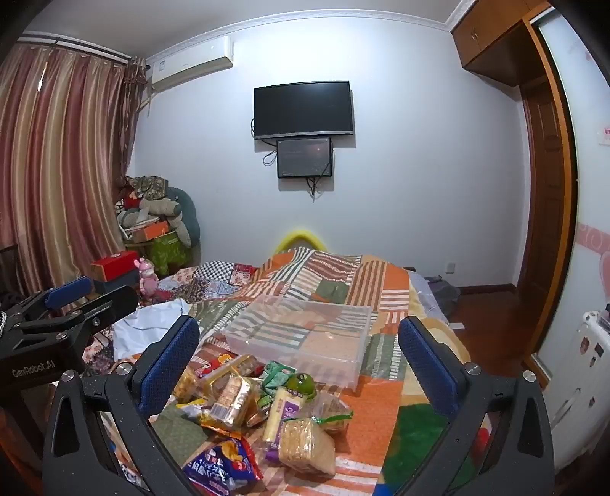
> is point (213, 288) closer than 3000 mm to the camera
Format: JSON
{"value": true}
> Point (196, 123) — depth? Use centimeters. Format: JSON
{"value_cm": 164.6}
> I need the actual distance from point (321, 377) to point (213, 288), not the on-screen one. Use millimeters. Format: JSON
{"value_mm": 949}
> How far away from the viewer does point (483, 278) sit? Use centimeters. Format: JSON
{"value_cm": 163.8}
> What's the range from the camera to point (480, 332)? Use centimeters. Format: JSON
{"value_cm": 118.3}
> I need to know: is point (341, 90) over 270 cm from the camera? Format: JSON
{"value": false}
